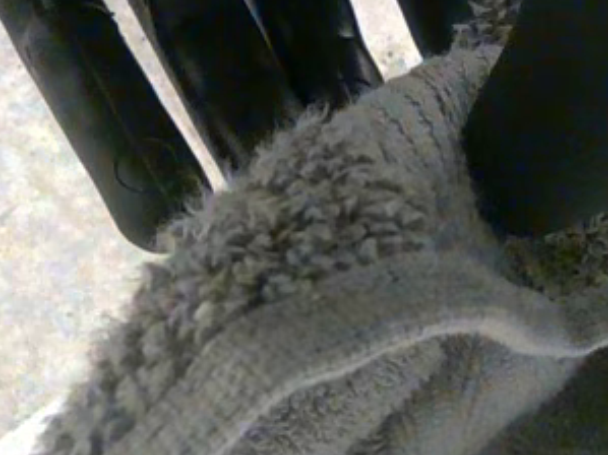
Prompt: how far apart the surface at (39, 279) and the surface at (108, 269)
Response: 5.4 centimeters.

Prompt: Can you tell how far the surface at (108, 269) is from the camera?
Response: 67.3 centimeters.

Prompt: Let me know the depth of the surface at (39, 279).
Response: 65.5 centimeters.

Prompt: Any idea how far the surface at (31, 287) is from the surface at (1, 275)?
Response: 2.4 centimeters.

